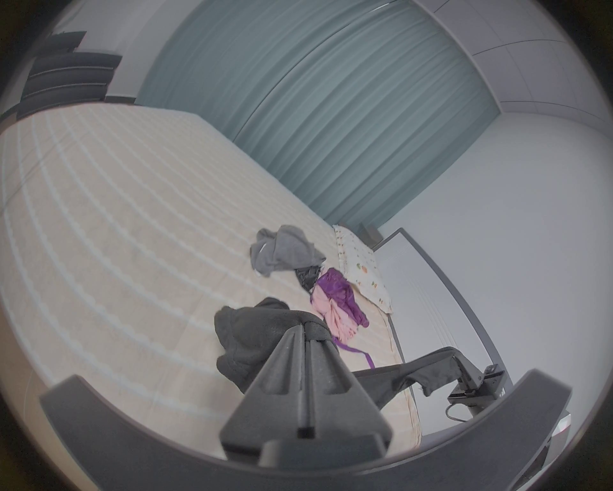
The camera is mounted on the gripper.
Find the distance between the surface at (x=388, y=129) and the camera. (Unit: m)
1.217 metres.
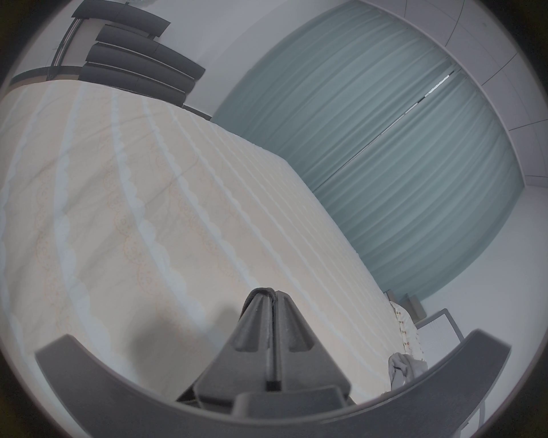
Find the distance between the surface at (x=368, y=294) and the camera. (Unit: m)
0.565 metres.
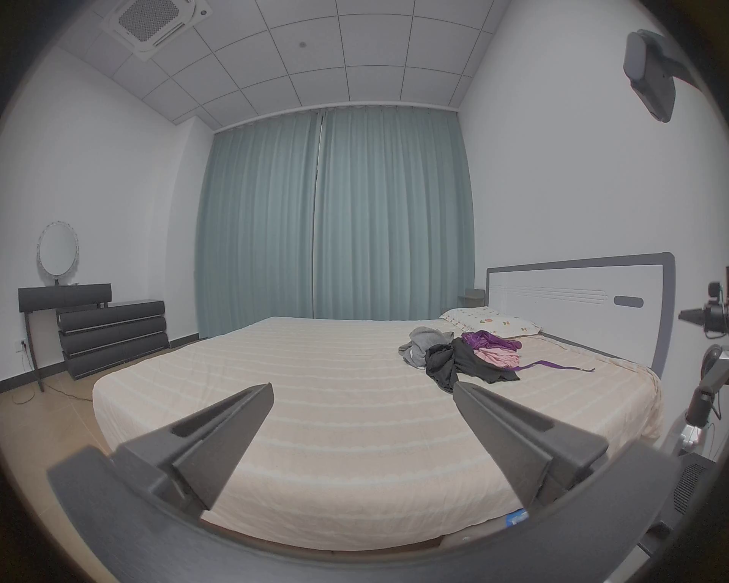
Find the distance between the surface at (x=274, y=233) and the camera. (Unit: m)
1.968 metres.
